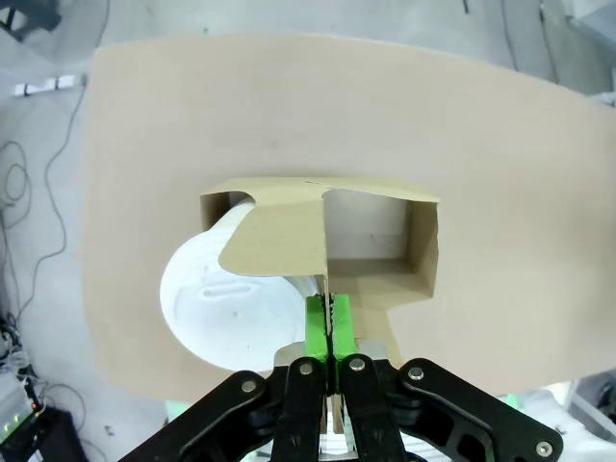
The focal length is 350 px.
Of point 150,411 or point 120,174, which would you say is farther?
point 150,411

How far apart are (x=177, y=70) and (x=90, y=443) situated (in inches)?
84.17

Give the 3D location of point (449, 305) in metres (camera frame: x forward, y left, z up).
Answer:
(0.529, -0.231, -0.113)

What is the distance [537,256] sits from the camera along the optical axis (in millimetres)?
523

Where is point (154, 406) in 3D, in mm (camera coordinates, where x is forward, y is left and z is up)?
(1517, 783, -870)

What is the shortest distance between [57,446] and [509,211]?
2.24 meters

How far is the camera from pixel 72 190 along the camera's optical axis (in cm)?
136.8

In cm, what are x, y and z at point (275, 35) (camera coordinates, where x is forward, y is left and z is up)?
(46.5, 4.8, 30.2)

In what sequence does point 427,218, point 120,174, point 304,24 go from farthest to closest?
1. point 304,24
2. point 120,174
3. point 427,218

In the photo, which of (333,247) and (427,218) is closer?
(427,218)

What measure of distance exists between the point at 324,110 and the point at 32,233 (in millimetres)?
1700

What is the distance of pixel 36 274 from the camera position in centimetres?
141.3

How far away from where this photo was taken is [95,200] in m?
0.49

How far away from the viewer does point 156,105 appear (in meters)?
0.47

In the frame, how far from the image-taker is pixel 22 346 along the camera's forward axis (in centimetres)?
145.8

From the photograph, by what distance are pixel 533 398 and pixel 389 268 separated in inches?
26.08

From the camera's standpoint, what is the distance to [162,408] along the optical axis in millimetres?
1521

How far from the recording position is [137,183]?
490 millimetres

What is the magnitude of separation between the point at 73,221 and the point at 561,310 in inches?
71.46

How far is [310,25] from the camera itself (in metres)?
1.29

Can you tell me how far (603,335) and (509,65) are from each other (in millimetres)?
1308

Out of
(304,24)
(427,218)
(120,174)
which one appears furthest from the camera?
(304,24)

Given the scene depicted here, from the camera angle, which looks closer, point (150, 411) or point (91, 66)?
point (91, 66)
